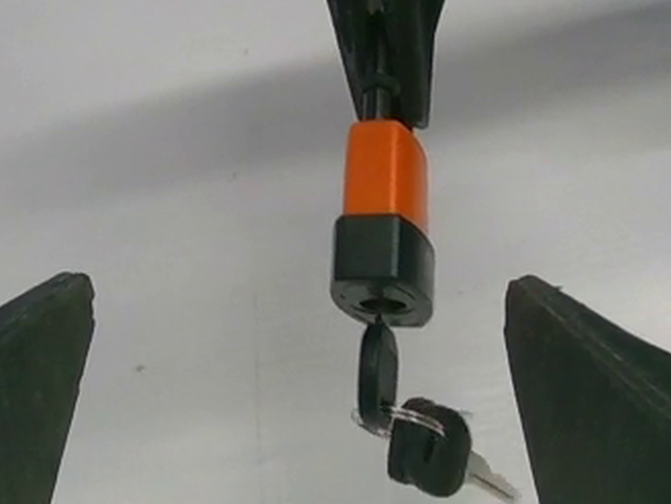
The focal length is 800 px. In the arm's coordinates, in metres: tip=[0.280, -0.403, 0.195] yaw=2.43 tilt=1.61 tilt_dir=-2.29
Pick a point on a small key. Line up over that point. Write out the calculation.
Small key: at (435, 460)
Going straight down, the gripper lands at: (348, 394)
Error right in the picture ~ 0.016 m
Error up in the picture ~ -0.006 m
Picture right, in the arm's axes = (cos(yaw), sin(yaw)) = (cos(2.43), sin(2.43)) = (-0.757, 0.653)
Picture up, in the arm's axes = (-sin(yaw), cos(yaw)) = (-0.653, -0.757)
Move = error right * picture right + error up * picture up = 0.016 * (-0.757, 0.653) + (-0.006) * (-0.653, -0.757) = (-0.008, 0.015) m
New position = tip + move = (0.280, -0.403) + (-0.008, 0.015) = (0.272, -0.388) m
Distance to move = sqrt((-0.008)**2 + 0.015**2) = 0.017 m
Lined up before the move (within 0.02 m)? 0.017 < 0.02, so yes
